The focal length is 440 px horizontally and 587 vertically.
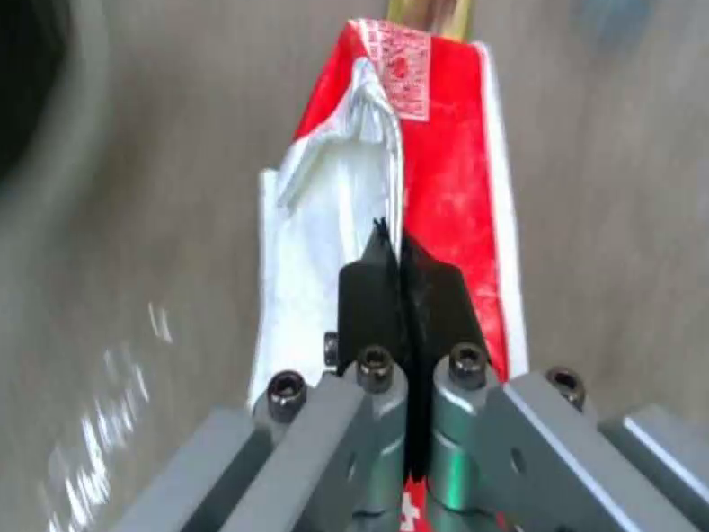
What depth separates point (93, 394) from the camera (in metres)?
0.330

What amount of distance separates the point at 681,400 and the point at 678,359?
1.9cm

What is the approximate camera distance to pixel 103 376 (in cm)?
33.2

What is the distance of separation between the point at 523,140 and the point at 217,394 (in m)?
0.270

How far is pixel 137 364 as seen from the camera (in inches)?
13.02

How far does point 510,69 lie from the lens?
1.145 ft

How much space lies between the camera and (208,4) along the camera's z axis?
1.322 ft

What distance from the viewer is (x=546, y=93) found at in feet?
1.117

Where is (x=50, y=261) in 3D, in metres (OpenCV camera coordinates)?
(-0.254, -0.003, 0.362)

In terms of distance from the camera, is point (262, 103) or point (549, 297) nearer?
point (549, 297)

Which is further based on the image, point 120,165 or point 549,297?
point 120,165

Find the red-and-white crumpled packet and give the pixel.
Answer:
(438, 172)

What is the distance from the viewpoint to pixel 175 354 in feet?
1.079

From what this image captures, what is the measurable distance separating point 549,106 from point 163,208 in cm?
31.5

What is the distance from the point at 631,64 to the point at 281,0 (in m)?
0.295

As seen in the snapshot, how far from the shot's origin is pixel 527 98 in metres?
0.341

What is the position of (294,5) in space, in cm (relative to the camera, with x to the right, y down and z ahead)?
(-5.5, -17.7, 39.0)
